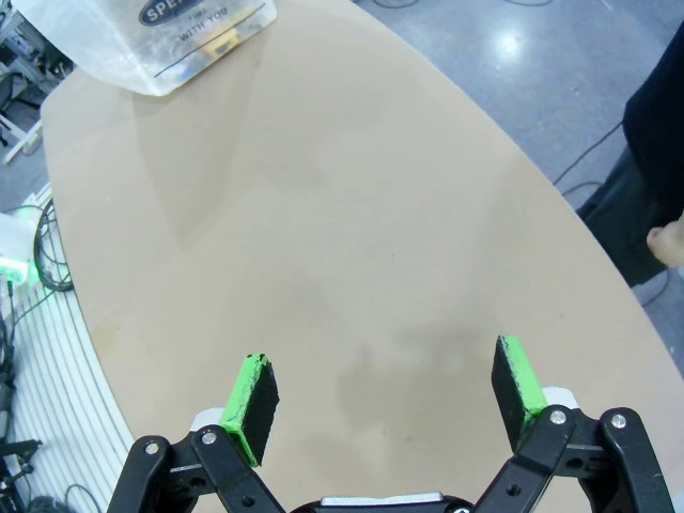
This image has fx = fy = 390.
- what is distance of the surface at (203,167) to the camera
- ~48.0 cm
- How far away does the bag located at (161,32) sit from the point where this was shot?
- ~43.7 cm
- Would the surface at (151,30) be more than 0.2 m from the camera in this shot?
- yes
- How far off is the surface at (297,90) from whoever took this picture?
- ~49.0 cm
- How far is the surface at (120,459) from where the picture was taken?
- ~54.1 cm
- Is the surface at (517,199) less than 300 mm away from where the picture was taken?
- no
